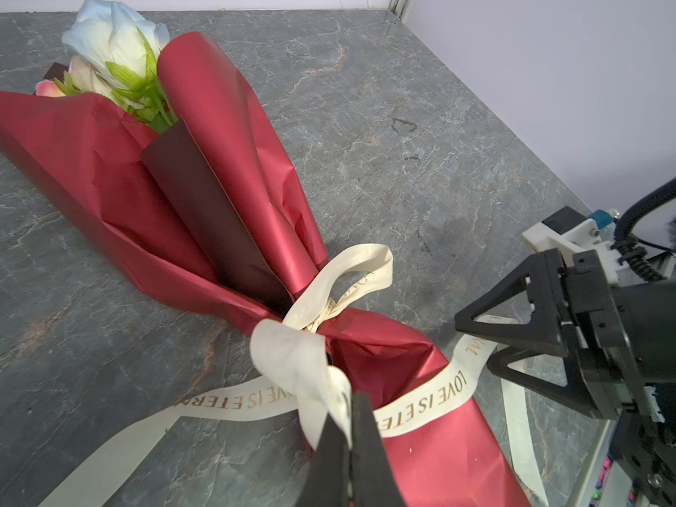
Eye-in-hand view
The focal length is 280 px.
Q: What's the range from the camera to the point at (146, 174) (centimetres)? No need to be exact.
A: 20 cm
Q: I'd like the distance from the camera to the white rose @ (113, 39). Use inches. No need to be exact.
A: 9 in
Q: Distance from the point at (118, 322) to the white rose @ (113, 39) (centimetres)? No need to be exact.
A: 21 cm
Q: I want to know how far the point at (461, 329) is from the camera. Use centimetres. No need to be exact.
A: 23 cm
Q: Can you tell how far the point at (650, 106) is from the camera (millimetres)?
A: 431 mm
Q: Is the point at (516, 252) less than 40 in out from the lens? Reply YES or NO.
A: YES
